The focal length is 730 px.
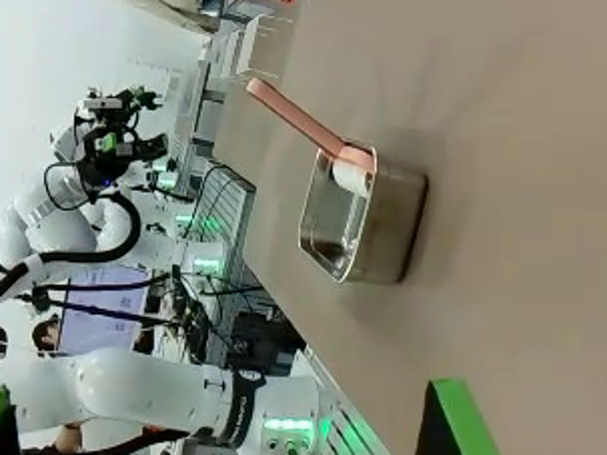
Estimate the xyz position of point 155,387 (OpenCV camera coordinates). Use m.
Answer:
(-0.219, 0.241, 1.051)

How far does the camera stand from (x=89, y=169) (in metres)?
1.175

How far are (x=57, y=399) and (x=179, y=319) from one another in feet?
5.162

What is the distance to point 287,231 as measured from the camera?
3.438 ft

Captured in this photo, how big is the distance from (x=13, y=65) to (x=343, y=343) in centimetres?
415.9

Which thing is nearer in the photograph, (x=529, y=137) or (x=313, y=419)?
(x=529, y=137)

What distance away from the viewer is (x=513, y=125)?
0.522 meters

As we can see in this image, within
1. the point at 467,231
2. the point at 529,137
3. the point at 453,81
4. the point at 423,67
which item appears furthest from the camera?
the point at 423,67

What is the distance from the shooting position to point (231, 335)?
223.6cm

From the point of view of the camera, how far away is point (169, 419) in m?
1.064

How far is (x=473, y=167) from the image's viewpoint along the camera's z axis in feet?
1.880

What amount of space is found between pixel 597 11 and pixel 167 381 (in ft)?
2.733

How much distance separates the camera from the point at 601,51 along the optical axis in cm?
43.3

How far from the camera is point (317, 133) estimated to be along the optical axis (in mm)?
685

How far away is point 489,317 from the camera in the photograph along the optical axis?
0.504m

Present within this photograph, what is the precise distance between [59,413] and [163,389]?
0.552 feet

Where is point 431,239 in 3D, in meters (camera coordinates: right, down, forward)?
(0.111, 0.011, 0.617)

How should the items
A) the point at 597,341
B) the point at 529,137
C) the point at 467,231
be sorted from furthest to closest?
the point at 467,231 > the point at 529,137 > the point at 597,341

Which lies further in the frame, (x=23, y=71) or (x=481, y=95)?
(x=23, y=71)

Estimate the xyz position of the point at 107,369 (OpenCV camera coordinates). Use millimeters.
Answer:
(-287, 212, 1030)

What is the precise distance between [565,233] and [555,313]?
51 mm

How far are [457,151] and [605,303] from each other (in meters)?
0.240

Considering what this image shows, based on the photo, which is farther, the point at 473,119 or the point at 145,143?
the point at 145,143
